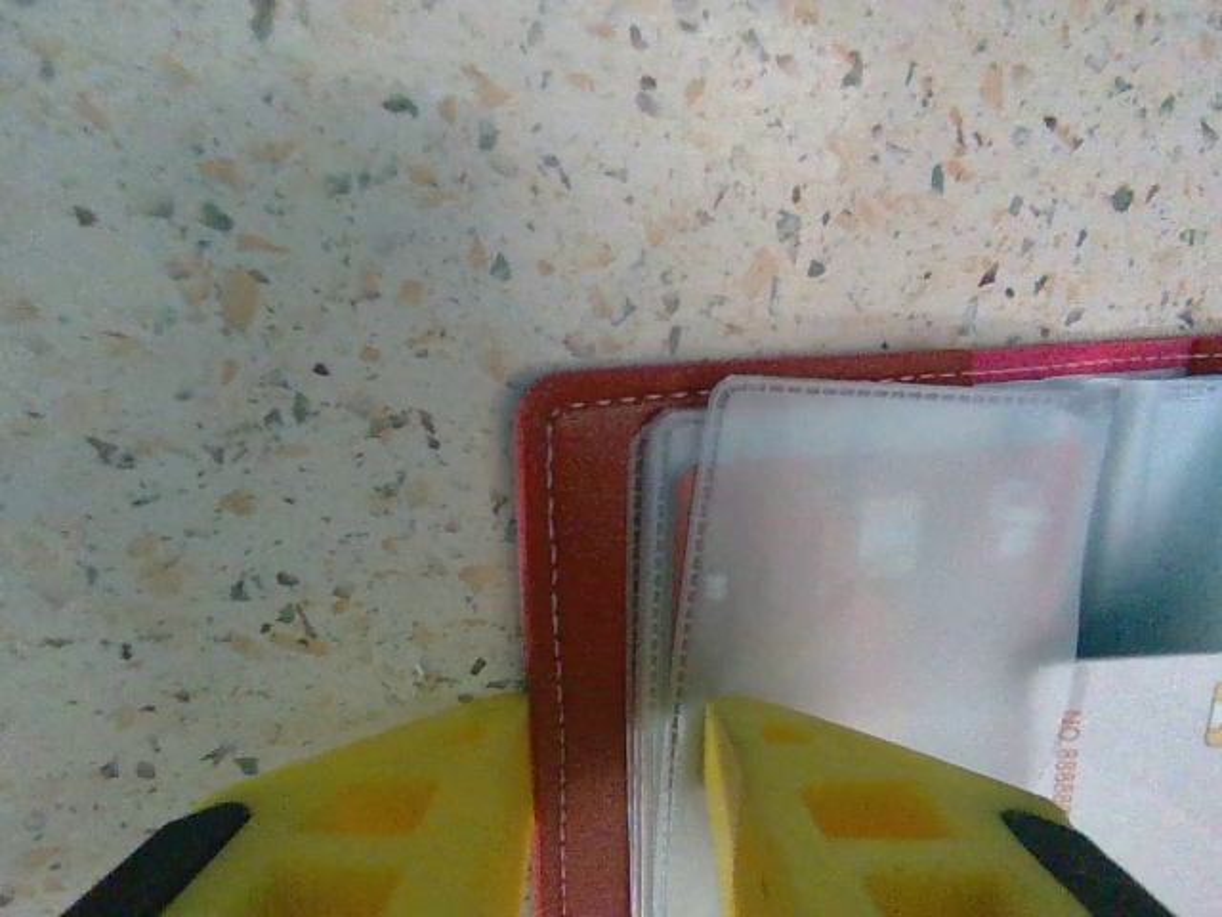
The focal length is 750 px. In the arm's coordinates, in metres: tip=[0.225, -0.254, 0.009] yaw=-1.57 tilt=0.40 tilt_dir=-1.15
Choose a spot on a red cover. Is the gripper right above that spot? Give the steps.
Red cover: pixel (579, 419)
Where the gripper would land: (621, 730)
Gap right in the picture ~ -0.005 m
Gap up in the picture ~ 0.041 m
Picture right, in the arm's axes = (cos(yaw), sin(yaw)) = (cos(-1.57), sin(-1.57)) = (0.001, -1.000)
Picture up, in the arm's axes = (-sin(yaw), cos(yaw)) = (1.000, 0.001)
Move = gap right * picture right + gap up * picture up = -0.005 * (0.001, -1.000) + 0.041 * (1.000, 0.001) = (0.041, 0.005) m
Target = tip + move = (0.225, -0.254) + (0.041, 0.005) = (0.266, -0.249) m
Length of the move = sqrt(0.041**2 + 0.005**2) = 0.041 m
Lined up (within 0.02 m)? 0.041 >= 0.02, so no
